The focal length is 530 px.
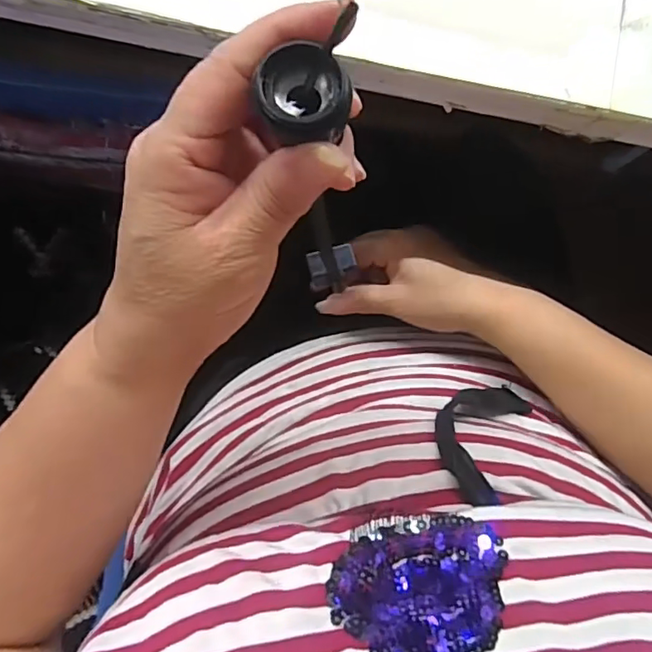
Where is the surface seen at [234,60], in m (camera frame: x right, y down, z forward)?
(-0.026, -0.077, 0.151)

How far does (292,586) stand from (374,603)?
0.107ft

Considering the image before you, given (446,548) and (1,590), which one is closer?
(446,548)

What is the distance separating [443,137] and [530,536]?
0.385 m

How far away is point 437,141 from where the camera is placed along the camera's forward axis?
0.501 meters

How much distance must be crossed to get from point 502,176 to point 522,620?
1.315ft

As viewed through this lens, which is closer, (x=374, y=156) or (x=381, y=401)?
(x=381, y=401)

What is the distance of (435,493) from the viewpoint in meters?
0.268

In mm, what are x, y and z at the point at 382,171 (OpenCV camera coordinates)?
(59, -158, 523)

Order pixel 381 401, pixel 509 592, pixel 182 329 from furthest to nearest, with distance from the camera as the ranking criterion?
pixel 381 401
pixel 509 592
pixel 182 329

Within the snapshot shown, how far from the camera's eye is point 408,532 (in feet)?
0.767

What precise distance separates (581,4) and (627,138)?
0.253 ft

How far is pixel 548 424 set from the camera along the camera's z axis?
1.107 feet

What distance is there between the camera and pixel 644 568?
0.217 m

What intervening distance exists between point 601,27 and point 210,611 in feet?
1.060

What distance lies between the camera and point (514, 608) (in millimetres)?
212

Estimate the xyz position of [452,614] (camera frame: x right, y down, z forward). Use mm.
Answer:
(51, 110, 216)

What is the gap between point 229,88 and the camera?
15.5cm

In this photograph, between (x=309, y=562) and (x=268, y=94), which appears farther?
(x=309, y=562)

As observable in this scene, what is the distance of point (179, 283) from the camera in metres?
0.177

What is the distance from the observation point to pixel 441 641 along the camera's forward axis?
21.1cm

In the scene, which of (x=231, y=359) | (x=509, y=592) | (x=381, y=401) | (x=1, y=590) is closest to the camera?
(x=509, y=592)

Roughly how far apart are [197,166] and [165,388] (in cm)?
8.6
